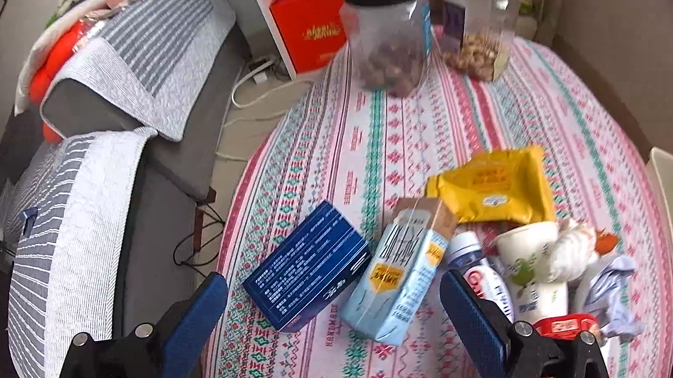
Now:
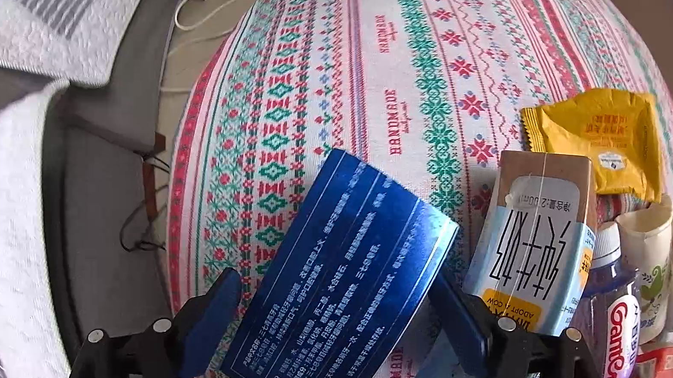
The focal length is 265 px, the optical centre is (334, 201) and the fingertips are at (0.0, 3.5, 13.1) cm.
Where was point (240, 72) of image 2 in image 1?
[277, 156]
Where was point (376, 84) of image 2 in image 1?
[344, 168]
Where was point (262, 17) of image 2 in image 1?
[293, 122]
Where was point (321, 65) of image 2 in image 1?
[318, 156]
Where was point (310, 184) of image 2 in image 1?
[304, 216]
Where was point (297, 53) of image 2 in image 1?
[308, 149]
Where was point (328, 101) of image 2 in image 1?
[318, 177]
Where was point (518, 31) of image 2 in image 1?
[444, 127]
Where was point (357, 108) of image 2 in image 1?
[332, 181]
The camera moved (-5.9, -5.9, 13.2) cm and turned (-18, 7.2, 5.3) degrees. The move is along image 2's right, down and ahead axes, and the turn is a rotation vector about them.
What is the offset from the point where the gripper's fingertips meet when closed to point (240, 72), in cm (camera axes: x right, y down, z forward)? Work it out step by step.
Match in image 1: (277, 156)
Lens distortion: too large to triangulate
Depth ~ 17.1 cm
Right of the camera ~ -6.9 cm
Down from the camera ~ -9.5 cm
From the fingertips = (right, down, depth) - fingertips = (-6.9, -9.5, 17.1) - (0.0, 3.5, 13.1) = (-6.9, -13.0, 4.0) cm
Between the fingers? no
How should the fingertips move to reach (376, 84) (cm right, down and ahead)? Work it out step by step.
Match in image 1: (344, 168)
Lens distortion: small
With the camera's turn undone = (344, 168) rotated by (18, -7.2, -5.3) degrees = (302, 77)
Disparity in x = 302 - 376 = -74 px
Pixels from centre = 302 - 334 = -32 px
Depth = (focal length * move right - pixels from centre * move ahead) / disparity = (265 * (-5.9) - (-32) * 13.2) / (-74) = (-1563.5 - (-422.4)) / (-74) = -1141.1 / (-74) = 15.4 cm
Right of the camera ~ 2.7 cm
Down from the camera ~ -7.4 cm
From the fingertips = (right, down, depth) - fingertips = (2.7, -7.4, 15.4) - (0.0, 3.5, 13.1) = (2.7, -10.9, 2.3) cm
Between the fingers? no
